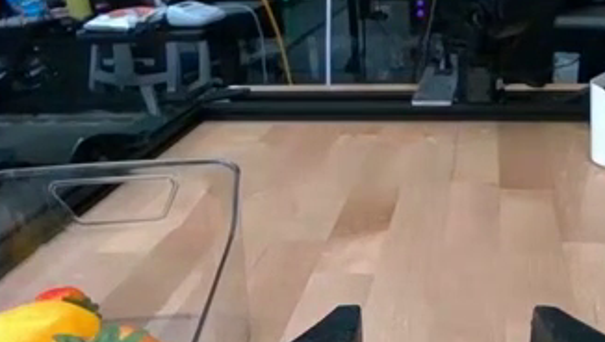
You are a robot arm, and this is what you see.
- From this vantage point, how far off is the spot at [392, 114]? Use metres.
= 0.78
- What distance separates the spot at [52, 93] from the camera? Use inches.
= 143
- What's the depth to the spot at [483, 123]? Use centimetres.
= 73
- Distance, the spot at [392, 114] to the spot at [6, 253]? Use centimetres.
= 46
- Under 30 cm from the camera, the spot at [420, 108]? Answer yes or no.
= No
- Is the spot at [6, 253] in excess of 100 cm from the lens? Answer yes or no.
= No
